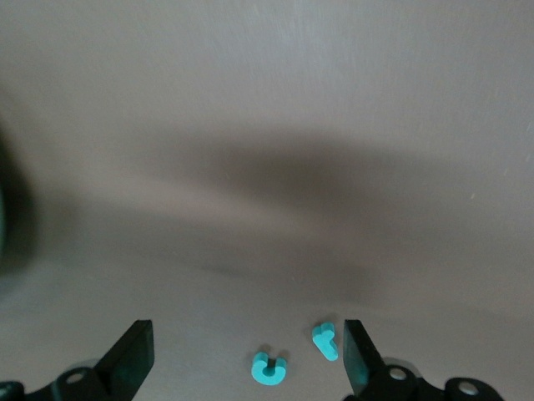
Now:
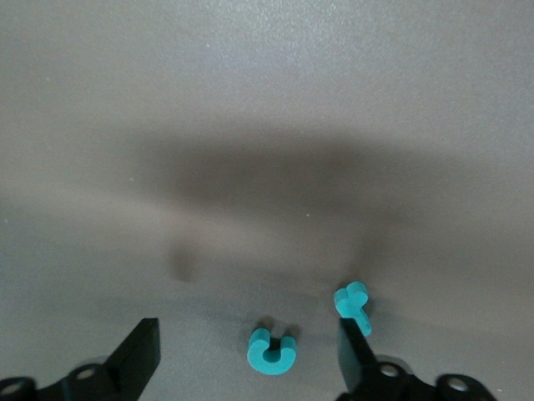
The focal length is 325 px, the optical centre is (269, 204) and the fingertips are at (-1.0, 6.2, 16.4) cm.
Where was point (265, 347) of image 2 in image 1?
[264, 365]
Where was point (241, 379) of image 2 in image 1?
[247, 387]
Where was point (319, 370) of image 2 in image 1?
[303, 382]
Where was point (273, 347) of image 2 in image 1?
[269, 365]
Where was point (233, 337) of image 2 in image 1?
[241, 357]
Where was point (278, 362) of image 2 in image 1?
[273, 376]
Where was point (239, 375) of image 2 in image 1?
[246, 384]
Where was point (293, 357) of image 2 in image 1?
[284, 373]
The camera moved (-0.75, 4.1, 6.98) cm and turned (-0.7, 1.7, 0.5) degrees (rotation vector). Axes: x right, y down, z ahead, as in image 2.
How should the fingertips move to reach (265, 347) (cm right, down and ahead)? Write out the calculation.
Match in image 1: (264, 365)
Lens distortion: small, but there's too little parallax to triangulate reliably
Estimated depth ≈ 16.5 cm
Right of the camera = (x - centre x) × depth / focal length = (265 - 269) × 16.5 / 325 = -0.2 cm
Down from the camera = (y - centre y) × depth / focal length = (347 - 204) × 16.5 / 325 = 7.3 cm
Offset = (right, down, depth) - fingertips = (-0.2, 7.3, 16.5) - (-1.0, 6.2, 16.4) = (0.8, 1.1, 0.1) cm
Would the fingertips close on that exact spot? maybe
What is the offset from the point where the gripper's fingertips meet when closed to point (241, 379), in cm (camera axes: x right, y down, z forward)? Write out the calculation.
Match in image 1: (247, 387)
Lens distortion: small
With the camera's turn undone = (247, 387) rotated by (0.7, -1.7, -0.5) degrees = (239, 382)
Shift in y = 382 - 379 = 3 px, too small to triangulate
Estimated depth ≈ 18.1 cm
Right of the camera ≈ -1.6 cm
Down from the camera ≈ 9.9 cm
Offset = (right, down, depth) - fingertips = (-1.6, 9.9, 18.1) - (-1.0, 6.2, 16.4) = (-0.6, 3.7, 1.7) cm
Would the fingertips close on that exact spot? no
